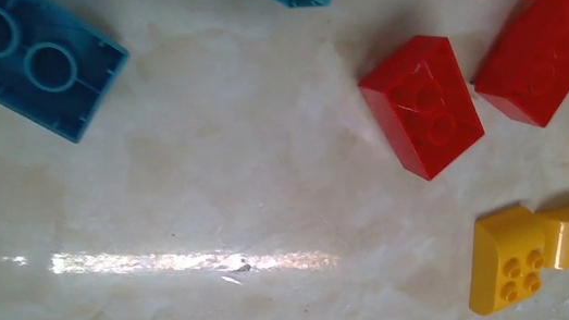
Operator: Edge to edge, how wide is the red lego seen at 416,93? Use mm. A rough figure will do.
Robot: 35
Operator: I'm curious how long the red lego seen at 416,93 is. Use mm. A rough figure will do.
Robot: 51
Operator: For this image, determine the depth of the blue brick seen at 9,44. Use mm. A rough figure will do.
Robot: 115
